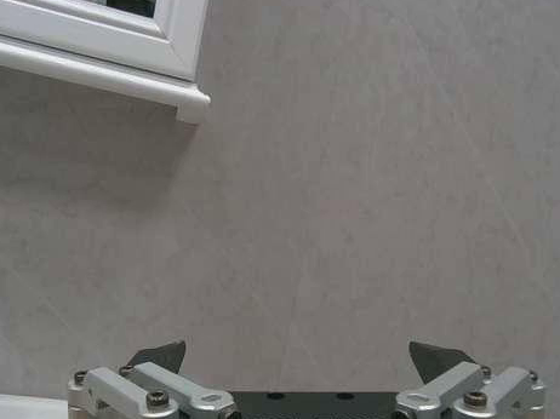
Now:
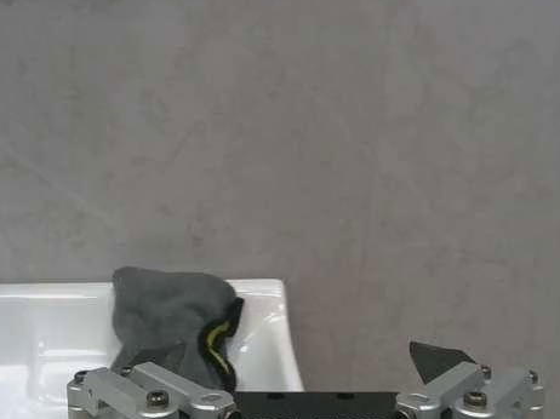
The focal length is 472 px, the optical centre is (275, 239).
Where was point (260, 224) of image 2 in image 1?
[204, 377]
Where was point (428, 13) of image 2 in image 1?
[324, 259]
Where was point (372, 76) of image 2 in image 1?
[289, 290]
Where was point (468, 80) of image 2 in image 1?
[347, 299]
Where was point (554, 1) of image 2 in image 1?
[397, 261]
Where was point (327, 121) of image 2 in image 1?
[258, 314]
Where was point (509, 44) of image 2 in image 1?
[372, 281]
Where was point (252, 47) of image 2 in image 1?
[217, 265]
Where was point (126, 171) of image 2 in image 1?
[120, 330]
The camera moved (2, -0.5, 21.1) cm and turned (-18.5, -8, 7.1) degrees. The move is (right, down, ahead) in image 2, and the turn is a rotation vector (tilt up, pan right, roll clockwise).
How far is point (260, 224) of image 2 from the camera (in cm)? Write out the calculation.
In image 1: (204, 377)
Lens distortion: small
With the camera's turn undone = (204, 377) rotated by (18.5, 8, -7.1) degrees = (280, 224)
Parallax in x = 280 − 260 = 20 px
Pixels from centre = 280 − 275 = 5 px
Depth = (focal length × move right − pixels from centre × move ahead) / parallax = (472 × 2 − 5 × 21.1) / 20 = (944 − 105.5) / 20 = 838.5 / 20 = 41.9 cm
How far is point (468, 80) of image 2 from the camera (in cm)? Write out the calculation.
In image 1: (347, 299)
Lens distortion: small
With the camera's turn undone = (347, 299) rotated by (18.5, 8, -7.1) degrees = (416, 130)
Parallax in x = 416 − 468 = -52 px
Pixels from centre = 416 − 275 = 141 px
Depth = (focal length × move right − pixels from centre × move ahead) / parallax = (472 × 2 − 141 × 21.1) / (-52) = (944 − 2975.1) / (-52) = -2031.1 / (-52) = 39.1 cm
